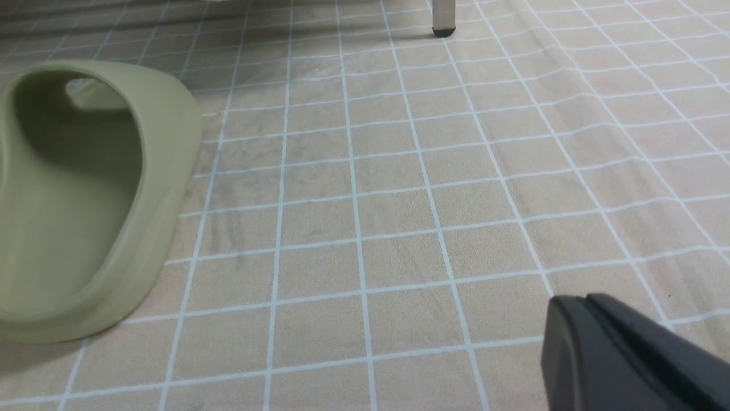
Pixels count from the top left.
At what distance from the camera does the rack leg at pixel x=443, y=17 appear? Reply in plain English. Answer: 0.485m, roughly.
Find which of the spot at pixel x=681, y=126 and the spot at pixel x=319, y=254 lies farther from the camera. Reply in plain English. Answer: That's the spot at pixel x=681, y=126.
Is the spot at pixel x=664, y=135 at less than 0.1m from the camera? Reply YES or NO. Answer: NO
